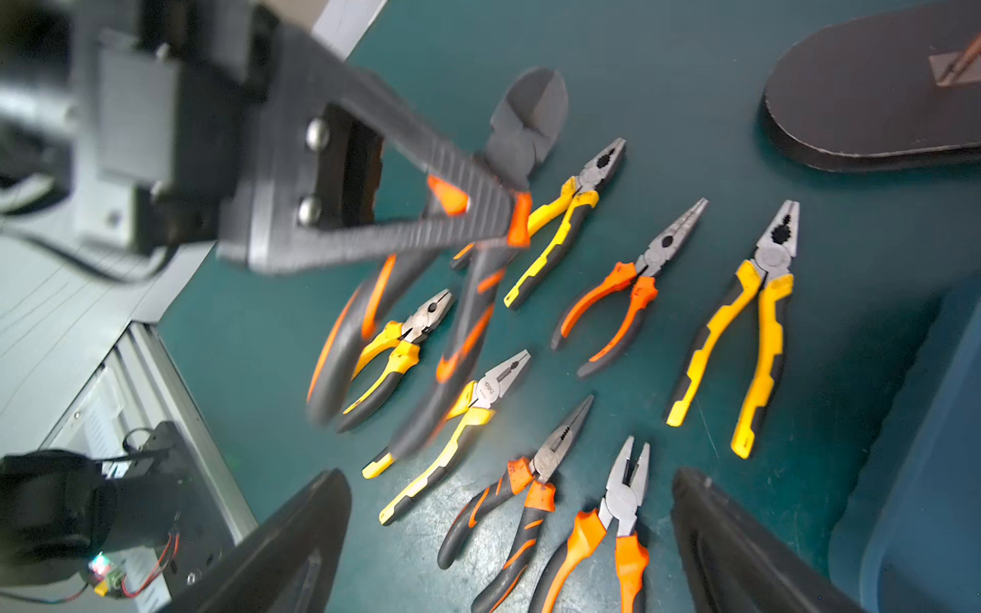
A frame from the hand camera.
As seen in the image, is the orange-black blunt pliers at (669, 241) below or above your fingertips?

above

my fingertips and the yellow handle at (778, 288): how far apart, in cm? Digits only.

24.4

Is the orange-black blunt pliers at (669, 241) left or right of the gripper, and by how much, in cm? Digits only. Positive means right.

13.2

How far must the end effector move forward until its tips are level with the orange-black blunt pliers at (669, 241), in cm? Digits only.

21.1

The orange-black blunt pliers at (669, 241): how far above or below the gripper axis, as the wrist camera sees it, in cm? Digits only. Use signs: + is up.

0.2

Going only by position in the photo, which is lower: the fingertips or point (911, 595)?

point (911, 595)

